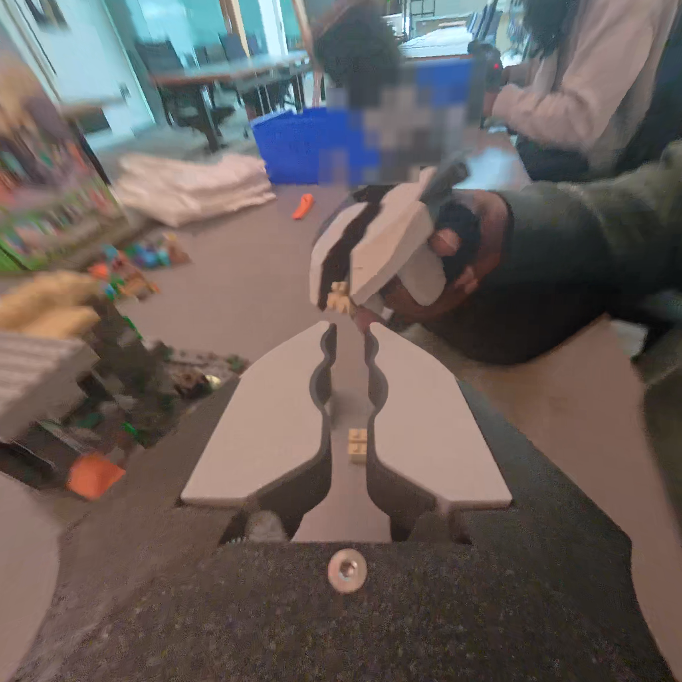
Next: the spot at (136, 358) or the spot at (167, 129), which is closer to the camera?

The spot at (136, 358).

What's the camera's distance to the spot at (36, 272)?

43.5 cm.

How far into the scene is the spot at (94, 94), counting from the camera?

452.6 cm.

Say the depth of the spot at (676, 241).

26.3 cm.

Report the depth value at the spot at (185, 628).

4.3 cm.

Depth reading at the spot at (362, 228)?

18.4 cm.

